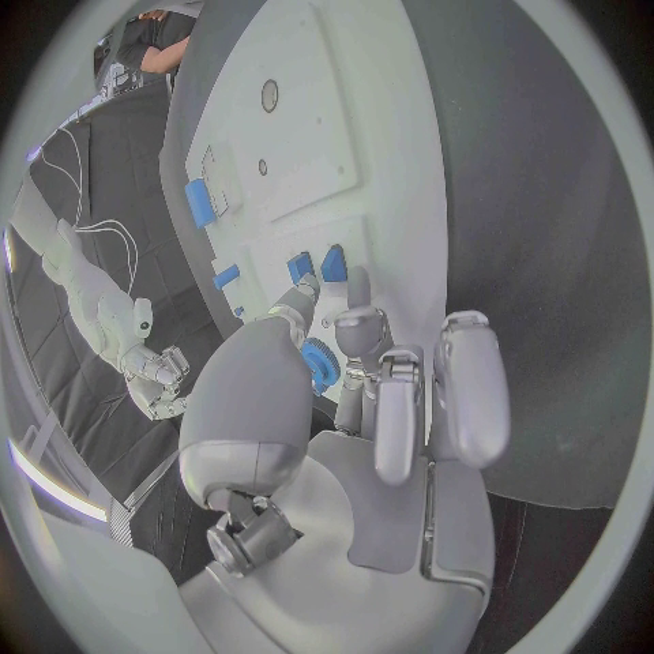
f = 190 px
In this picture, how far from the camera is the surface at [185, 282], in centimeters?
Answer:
108.6 centimeters
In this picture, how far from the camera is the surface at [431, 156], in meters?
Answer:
0.076 meters
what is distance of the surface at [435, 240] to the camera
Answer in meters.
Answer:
0.098 meters
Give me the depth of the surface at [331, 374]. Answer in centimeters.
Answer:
22.1 centimeters
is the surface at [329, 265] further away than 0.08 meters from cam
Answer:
yes
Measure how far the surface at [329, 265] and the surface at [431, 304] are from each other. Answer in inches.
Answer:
3.0 inches
